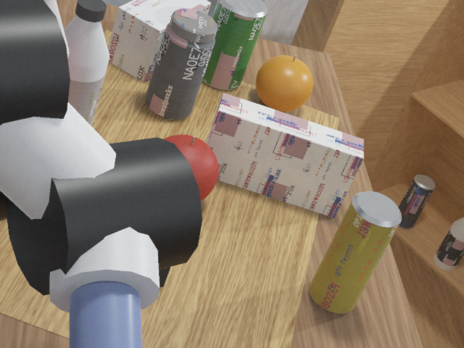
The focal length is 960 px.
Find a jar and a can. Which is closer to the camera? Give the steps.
Jar: pixel (181, 64), depth ~ 115.0 cm
Can: pixel (354, 251), depth ~ 96.3 cm
Comparison: 96.3 < 115.0
Answer: can
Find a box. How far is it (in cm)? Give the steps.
Pixel: (283, 155)
Opposite edges: (208, 132), (352, 180)
Size in the image = sqrt((352 - 208)**2 + (180 - 132)**2) = 152 px
True size ~ 17.6 cm
Distance = focal length * true size / size in the image = 960 * 17.6 / 152 = 111.2 cm
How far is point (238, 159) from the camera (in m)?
1.12
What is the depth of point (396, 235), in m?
2.28
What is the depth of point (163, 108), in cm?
118.9
